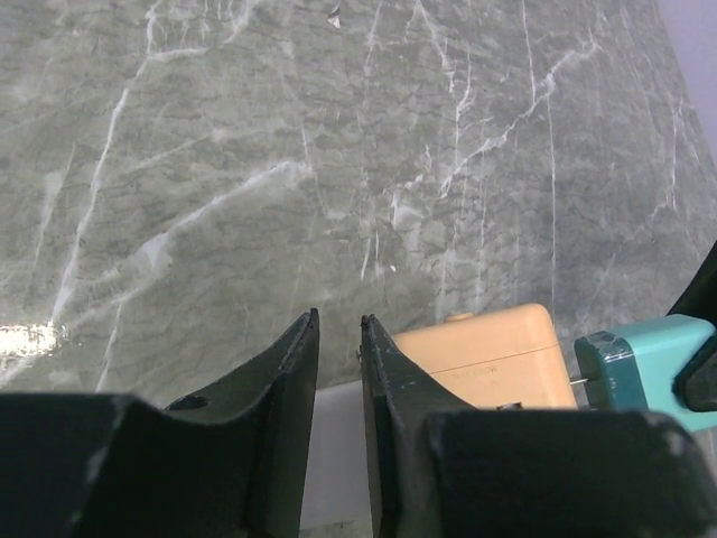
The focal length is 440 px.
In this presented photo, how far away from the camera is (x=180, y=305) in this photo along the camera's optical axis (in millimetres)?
179

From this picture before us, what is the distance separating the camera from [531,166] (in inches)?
13.58

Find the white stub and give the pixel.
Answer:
[337, 454]

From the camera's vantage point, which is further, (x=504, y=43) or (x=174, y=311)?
(x=504, y=43)

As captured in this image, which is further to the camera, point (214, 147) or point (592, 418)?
point (214, 147)

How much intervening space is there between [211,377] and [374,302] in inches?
3.56

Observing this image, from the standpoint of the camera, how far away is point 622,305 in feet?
1.191

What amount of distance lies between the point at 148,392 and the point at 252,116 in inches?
5.47

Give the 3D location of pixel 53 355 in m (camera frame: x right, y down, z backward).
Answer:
(-0.106, 0.029, -0.152)

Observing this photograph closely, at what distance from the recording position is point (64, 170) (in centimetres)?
16.9

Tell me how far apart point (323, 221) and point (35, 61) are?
0.136m

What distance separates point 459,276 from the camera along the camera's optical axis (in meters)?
0.270

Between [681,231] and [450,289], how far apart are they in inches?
14.48

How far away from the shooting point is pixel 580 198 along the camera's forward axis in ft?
1.225

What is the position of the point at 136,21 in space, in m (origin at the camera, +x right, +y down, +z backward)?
(-0.102, -0.116, -0.201)

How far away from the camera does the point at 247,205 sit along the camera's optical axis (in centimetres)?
20.6

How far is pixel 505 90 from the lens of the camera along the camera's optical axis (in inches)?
14.00

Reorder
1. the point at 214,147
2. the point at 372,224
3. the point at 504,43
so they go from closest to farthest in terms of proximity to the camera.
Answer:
the point at 214,147 → the point at 372,224 → the point at 504,43
